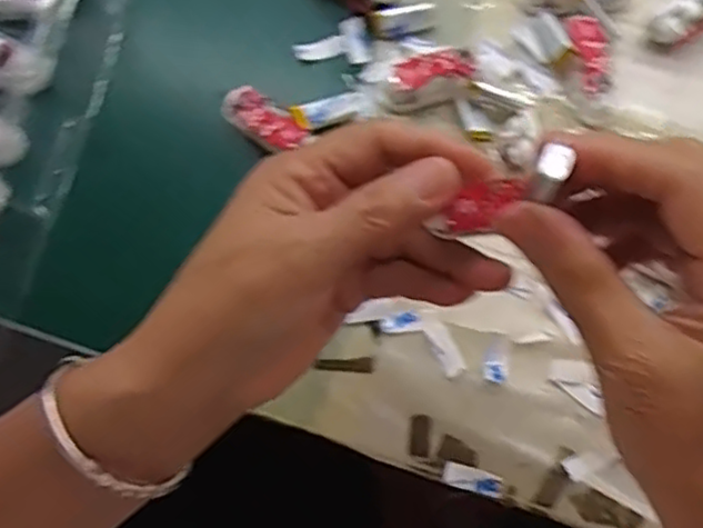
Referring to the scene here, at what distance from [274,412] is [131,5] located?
0.814 feet

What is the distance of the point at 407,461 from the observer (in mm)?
346

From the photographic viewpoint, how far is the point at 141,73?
1.428 ft

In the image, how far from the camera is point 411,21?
0.398 meters

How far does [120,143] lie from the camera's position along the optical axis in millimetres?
428

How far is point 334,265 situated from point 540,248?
7.4cm

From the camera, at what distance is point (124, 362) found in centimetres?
26.8

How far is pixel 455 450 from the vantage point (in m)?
0.341

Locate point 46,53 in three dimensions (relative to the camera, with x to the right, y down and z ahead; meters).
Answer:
(-0.159, -0.112, 0.421)

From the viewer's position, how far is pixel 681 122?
0.369 metres

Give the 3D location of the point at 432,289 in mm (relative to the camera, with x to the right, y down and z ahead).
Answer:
(33, 10, 279)

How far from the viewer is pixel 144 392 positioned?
0.846 feet

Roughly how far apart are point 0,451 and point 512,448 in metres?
0.209

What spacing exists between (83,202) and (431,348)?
0.668ft

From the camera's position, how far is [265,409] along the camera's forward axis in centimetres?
36.6

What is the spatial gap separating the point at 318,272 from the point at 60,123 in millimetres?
234

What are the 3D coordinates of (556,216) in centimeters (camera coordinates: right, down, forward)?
(6.1, -1.4, 20.4)

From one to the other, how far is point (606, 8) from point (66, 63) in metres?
0.296
